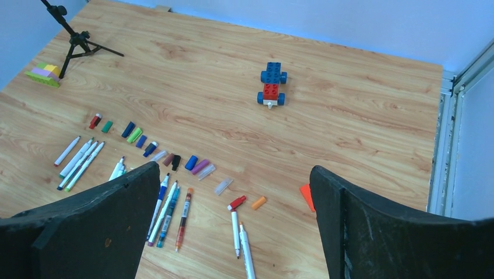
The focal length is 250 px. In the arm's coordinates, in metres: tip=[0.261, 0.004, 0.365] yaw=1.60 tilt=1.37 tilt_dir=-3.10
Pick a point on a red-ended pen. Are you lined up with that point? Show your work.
Red-ended pen: at (189, 190)
Going straight down, the gripper lands at: (257, 239)
Error right in the picture ≈ -0.136 m
Error up in the picture ≈ 0.094 m
Picture right, in the arm's axes = (cos(yaw), sin(yaw)) = (cos(1.60), sin(1.60)) = (-0.029, 1.000)
Picture up, in the arm's axes = (-sin(yaw), cos(yaw)) = (-1.000, -0.029)
Move = error right · picture right + error up · picture up = -0.136 · (-0.029, 1.000) + 0.094 · (-1.000, -0.029) = (-0.090, -0.139) m
New position = tip + move = (0.261, 0.004) + (-0.090, -0.139) = (0.171, -0.135) m
Distance to move = √((-0.090)² + (-0.139)²) = 0.166 m
Lined up (within 0.02 m)? 0.166 ≥ 0.02, so no
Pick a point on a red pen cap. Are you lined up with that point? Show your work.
Red pen cap: at (239, 200)
Going straight down, the gripper lands at: (257, 239)
Error right in the picture ≈ -0.033 m
Error up in the picture ≈ 0.069 m
Picture right, in the arm's axes = (cos(yaw), sin(yaw)) = (cos(1.60), sin(1.60)) = (-0.029, 1.000)
Picture up, in the arm's axes = (-sin(yaw), cos(yaw)) = (-1.000, -0.029)
Move = error right · picture right + error up · picture up = -0.033 · (-0.029, 1.000) + 0.069 · (-1.000, -0.029) = (-0.068, -0.035) m
New position = tip + move = (0.261, 0.004) + (-0.068, -0.035) = (0.193, -0.031) m
Distance to move = √((-0.068)² + (-0.035)²) = 0.076 m
Lined up (within 0.02 m)? 0.076 ≥ 0.02, so no
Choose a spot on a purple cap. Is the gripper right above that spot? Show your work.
Purple cap: at (204, 162)
Going straight down, the gripper lands at: (257, 239)
Error right in the picture ≈ -0.108 m
Error up in the picture ≈ 0.153 m
Picture right, in the arm's axes = (cos(yaw), sin(yaw)) = (cos(1.60), sin(1.60)) = (-0.029, 1.000)
Picture up, in the arm's axes = (-sin(yaw), cos(yaw)) = (-1.000, -0.029)
Move = error right · picture right + error up · picture up = -0.108 · (-0.029, 1.000) + 0.153 · (-1.000, -0.029) = (-0.150, -0.112) m
New position = tip + move = (0.261, 0.004) + (-0.150, -0.112) = (0.111, -0.108) m
Distance to move = √((-0.150)² + (-0.112)²) = 0.187 m
Lined up (within 0.02 m)? 0.187 ≥ 0.02, so no
